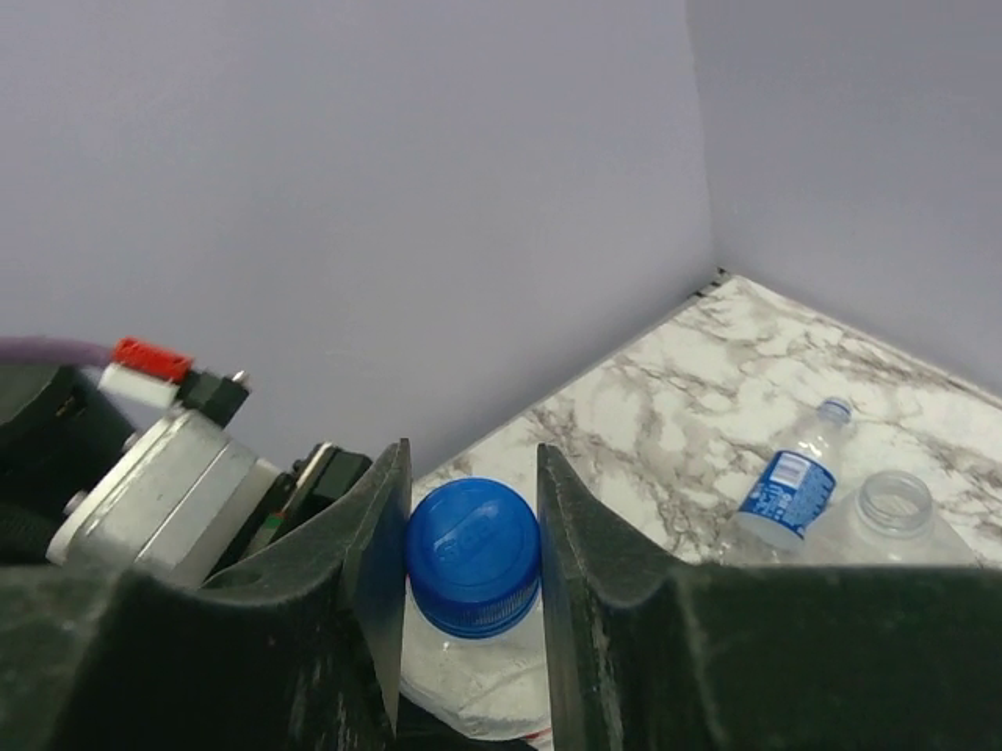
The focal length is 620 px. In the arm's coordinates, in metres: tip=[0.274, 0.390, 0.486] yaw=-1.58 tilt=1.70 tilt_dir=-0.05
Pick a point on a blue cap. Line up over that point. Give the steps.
Blue cap: pixel (472, 531)
Spot straight below the gripper: below the image
Error right in the image ≈ 0.001 m
Error up in the image ≈ -0.025 m, after correcting for the viewing angle (in raw pixels, the point is above the landing spot)
Image right, in the arm's axes = (cos(yaw), sin(yaw)) = (cos(-1.58), sin(-1.58)) = (-0.009, -1.000)
Image up, in the arm's axes = (-sin(yaw), cos(yaw)) = (1.000, -0.009)
Move = error right × image right + error up × image up = 0.001 × (-0.009, -1.000) + (-0.025) × (1.000, -0.009) = (-0.025, -0.001) m
Goal = tip + move = (0.274, 0.390) + (-0.025, -0.001) = (0.249, 0.389) m
Length of the move = √((-0.025)² + (-0.001)²) = 0.025 m
Lined up before the move (within 0.02 m)? 0.025 ≥ 0.02, so no
